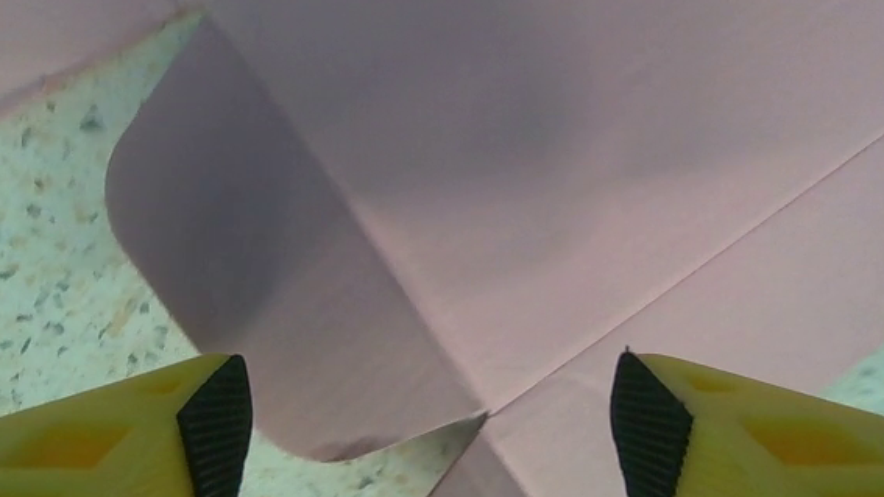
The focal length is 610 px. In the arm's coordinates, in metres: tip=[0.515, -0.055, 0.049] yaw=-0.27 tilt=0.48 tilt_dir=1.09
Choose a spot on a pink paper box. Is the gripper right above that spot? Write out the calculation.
Pink paper box: pixel (546, 91)
Spot straight below the gripper: (415, 327)
Offset right in the image ≈ 0.027 m
Offset up in the image ≈ 0.048 m
Image right, in the arm's axes = (cos(yaw), sin(yaw)) = (cos(-0.27), sin(-0.27)) = (0.964, -0.267)
Image up, in the arm's axes = (-sin(yaw), cos(yaw)) = (0.267, 0.964)
Move = offset right * image right + offset up * image up = 0.027 * (0.964, -0.267) + 0.048 * (0.267, 0.964) = (0.039, 0.039) m
Goal = tip + move = (0.515, -0.055) + (0.039, 0.039) = (0.554, -0.016) m
Length of the move = sqrt(0.039^2 + 0.039^2) = 0.055 m
Lined up (within 0.02 m)? 0.055 >= 0.02, so no
